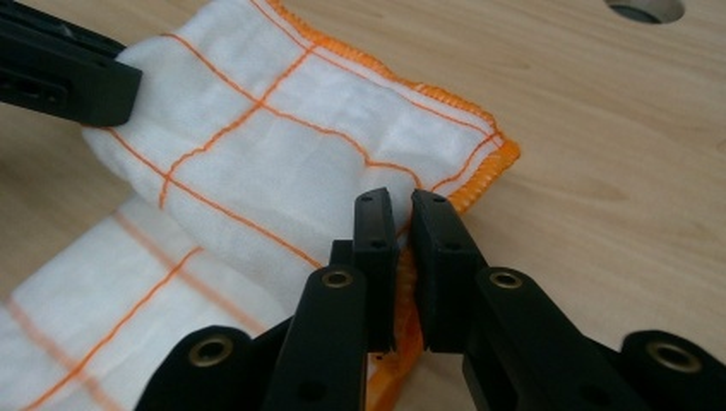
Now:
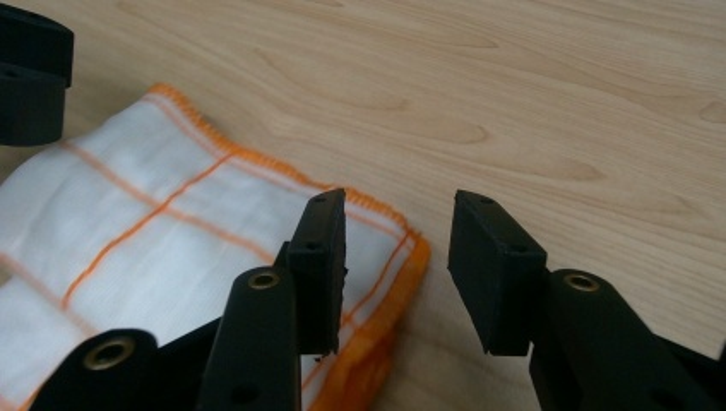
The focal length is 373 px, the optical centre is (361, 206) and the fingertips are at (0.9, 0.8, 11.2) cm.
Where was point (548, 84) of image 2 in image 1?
[576, 107]
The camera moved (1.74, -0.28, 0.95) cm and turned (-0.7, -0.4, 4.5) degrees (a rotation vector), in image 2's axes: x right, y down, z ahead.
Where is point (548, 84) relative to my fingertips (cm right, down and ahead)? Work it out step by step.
In image 1: (576, 107)
Lens distortion: small
Without the rotation = (576, 107) rotated by (0.7, 0.4, -4.5) degrees = (572, 85)
Parallax in x = 572 − 548 = 24 px
Pixels from centre = 572 − 361 = 211 px
Depth = (focal length × move right − pixels from centre × move ahead) ÷ parallax = (373 × 1.74 − 211 × 0.95) ÷ 24 = (649.02 − 200.45) ÷ 24 = 448.57 ÷ 24 = 18.7 cm
Right of the camera ≈ 9.5 cm
Down from the camera ≈ -6.2 cm
From the fingertips = (right, down, depth) − fingertips = (9.5, -6.2, 18.7) − (0.9, 0.8, 11.2) = (8.6, -7.0, 7.5) cm
Between the fingers? no
